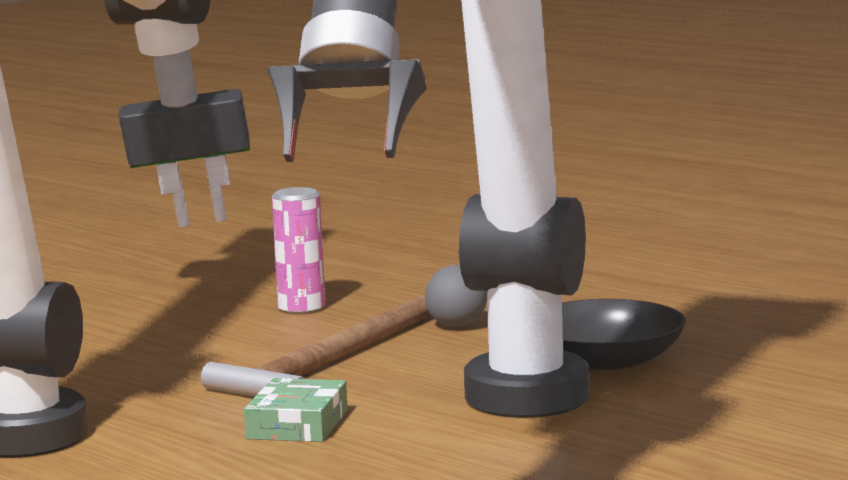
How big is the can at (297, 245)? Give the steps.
Actual size ≈ 13.9 cm
Endpoints: (295, 187), (301, 313)
Size in pixels = sqrt((301 - 295)^2 + (313 - 187)^2) = 126 px
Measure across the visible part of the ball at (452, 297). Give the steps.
Actual size ≈ 6.3 cm
Endpoints: (432, 278), (475, 319)
Size in pixels = sqrt((475 - 432)^2 + (319 - 278)^2) = 59 px
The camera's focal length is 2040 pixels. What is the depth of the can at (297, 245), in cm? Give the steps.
Depth = focal length * actual size / size in pixels = 2040 * 13.9 / 126 = 225.0 cm
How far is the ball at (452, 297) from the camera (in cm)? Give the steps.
Depth = focal length * actual size / size in pixels = 2040 * 6.3 / 59 = 217.8 cm
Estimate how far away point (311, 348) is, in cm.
203.7
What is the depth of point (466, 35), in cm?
180.4
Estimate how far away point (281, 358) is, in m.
2.00
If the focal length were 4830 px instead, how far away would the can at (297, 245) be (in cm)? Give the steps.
Depth = focal length * actual size / size in pixels = 4830 * 13.9 / 126 = 532.8 cm
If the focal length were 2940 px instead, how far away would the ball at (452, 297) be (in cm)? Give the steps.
Depth = focal length * actual size / size in pixels = 2940 * 6.3 / 59 = 313.9 cm
